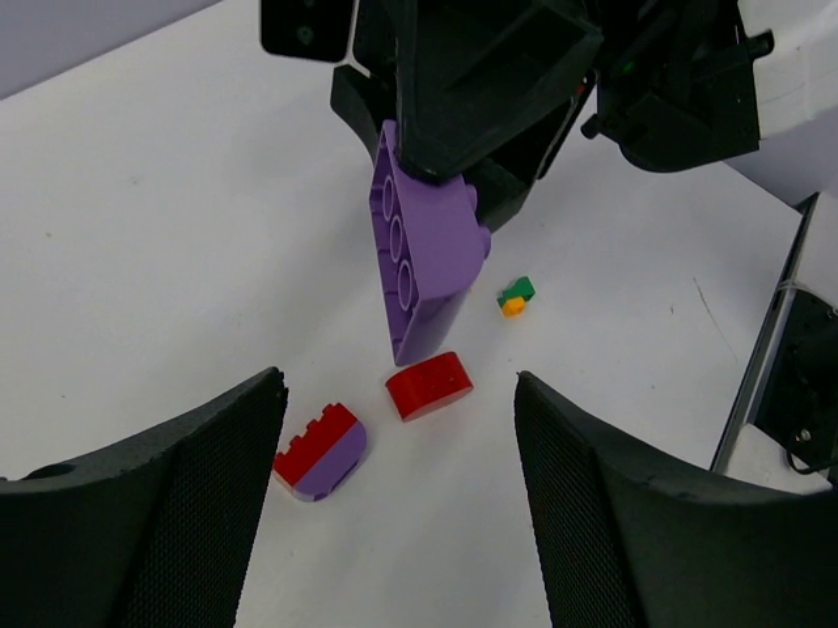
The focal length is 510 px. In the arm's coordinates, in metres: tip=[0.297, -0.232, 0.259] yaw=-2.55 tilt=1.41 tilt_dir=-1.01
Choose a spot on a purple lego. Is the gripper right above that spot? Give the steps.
Purple lego: at (432, 245)
Where the gripper would land: (396, 378)
Error right in the image ~ 0.000 m
Error up in the image ~ 0.017 m
Image right, in the arm's axes = (cos(yaw), sin(yaw)) = (cos(-2.55), sin(-2.55)) = (-0.830, -0.558)
Image up, in the arm's axes = (-sin(yaw), cos(yaw)) = (0.558, -0.830)
Move = error right * image right + error up * image up = 0.000 * (-0.830, -0.558) + 0.017 * (0.558, -0.830) = (0.009, -0.014) m
Goal = tip + move = (0.297, -0.232) + (0.009, -0.014) = (0.306, -0.246) m
Distance to move = sqrt(0.009**2 + (-0.014)**2) = 0.017 m
Lined up (within 0.02 m)? 0.017 < 0.02, so yes
